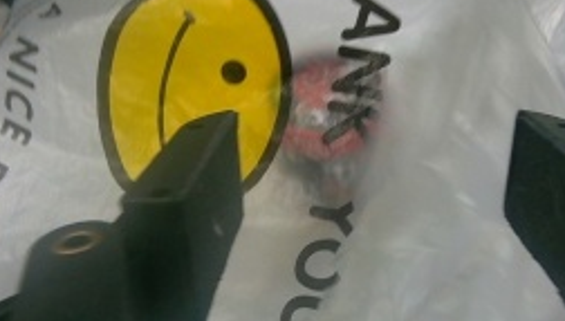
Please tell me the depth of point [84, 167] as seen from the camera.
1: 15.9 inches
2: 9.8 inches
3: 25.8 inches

2

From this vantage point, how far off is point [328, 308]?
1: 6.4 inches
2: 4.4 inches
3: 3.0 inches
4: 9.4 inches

4

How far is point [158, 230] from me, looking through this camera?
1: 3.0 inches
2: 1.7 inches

1

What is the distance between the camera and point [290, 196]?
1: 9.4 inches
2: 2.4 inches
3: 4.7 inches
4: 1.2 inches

1

